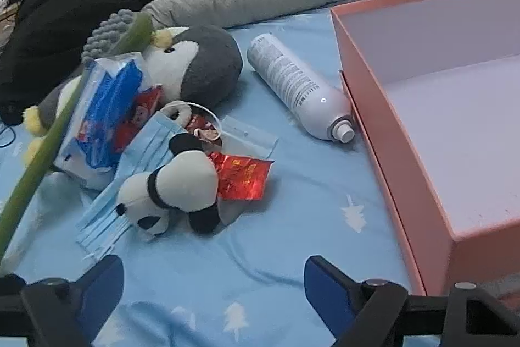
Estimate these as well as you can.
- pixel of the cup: Not in this picture
- red foil packet pixel: (241, 174)
- pixel of the small panda plush: (175, 191)
- can see the empty orange box: YES
- grey penguin plush (x, y): (195, 59)
